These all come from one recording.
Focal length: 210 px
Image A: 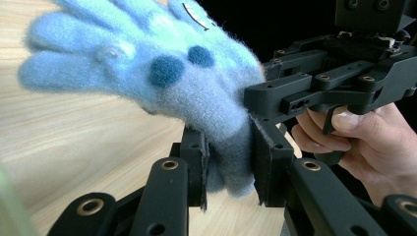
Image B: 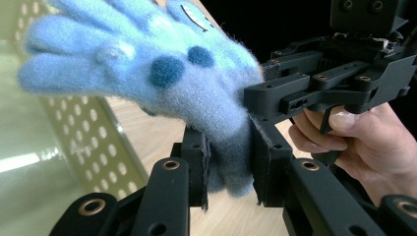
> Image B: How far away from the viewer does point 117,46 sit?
8.1 cm.
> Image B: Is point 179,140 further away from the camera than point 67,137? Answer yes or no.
Yes.
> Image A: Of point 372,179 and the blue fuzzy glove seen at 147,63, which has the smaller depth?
The blue fuzzy glove seen at 147,63.
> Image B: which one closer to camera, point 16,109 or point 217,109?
Point 217,109.
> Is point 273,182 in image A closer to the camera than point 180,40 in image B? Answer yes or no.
Yes.
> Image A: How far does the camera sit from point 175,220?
4.9 cm.
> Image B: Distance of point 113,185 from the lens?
15.9 cm.
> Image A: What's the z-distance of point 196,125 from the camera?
8.8 cm.
